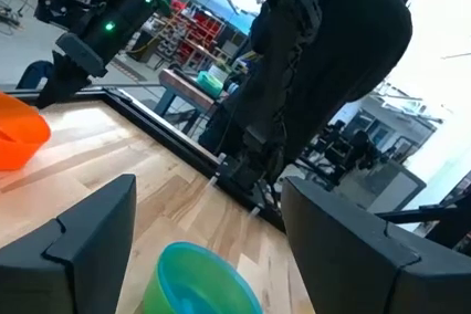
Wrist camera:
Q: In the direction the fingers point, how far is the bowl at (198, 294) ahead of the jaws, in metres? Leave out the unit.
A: 0.213
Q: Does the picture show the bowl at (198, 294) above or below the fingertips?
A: below
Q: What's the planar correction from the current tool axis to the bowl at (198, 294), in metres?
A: right by 0.007 and down by 0.250
